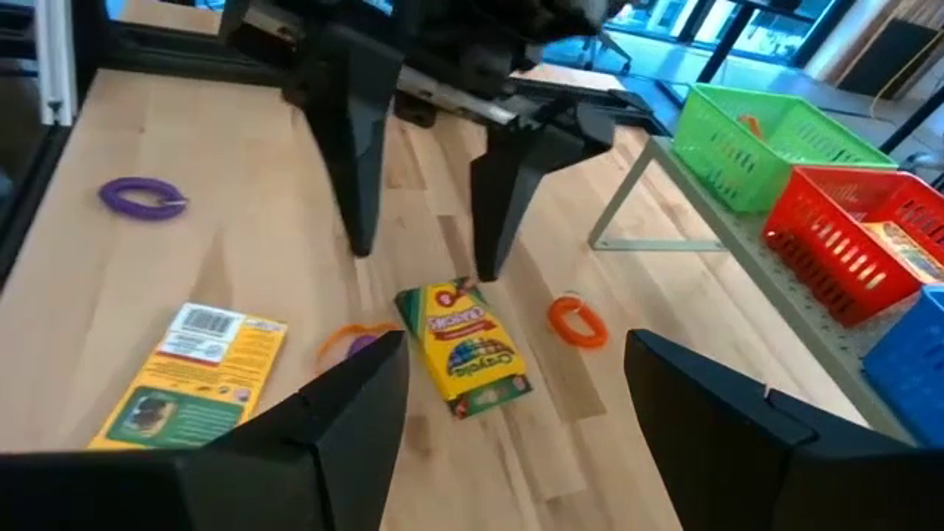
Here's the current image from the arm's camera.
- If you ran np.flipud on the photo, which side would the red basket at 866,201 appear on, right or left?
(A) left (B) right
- (B)
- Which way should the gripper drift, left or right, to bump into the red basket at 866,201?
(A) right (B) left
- (A)
